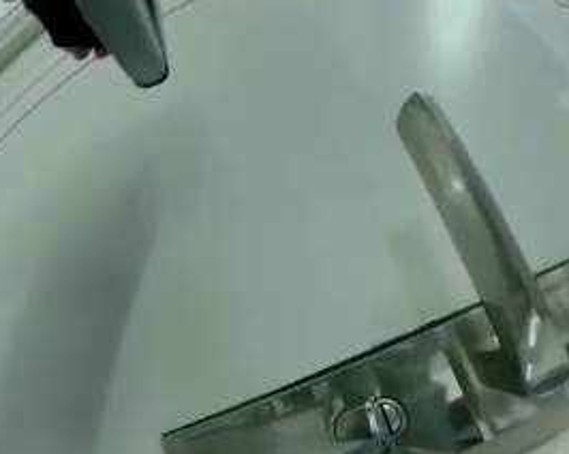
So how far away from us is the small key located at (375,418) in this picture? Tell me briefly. 14.4 centimetres, roughly.
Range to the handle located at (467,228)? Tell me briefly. It's 11.0 centimetres away.
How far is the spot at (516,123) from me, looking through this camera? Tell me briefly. Around 18.9 centimetres.
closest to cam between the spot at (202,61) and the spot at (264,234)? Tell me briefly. The nearer one is the spot at (264,234).
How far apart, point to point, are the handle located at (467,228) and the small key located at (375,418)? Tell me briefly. It comes to 10.9 centimetres.
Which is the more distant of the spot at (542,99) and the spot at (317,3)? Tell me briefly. The spot at (317,3), I'd say.
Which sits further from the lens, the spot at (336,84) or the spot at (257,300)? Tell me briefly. The spot at (336,84), it's more distant.
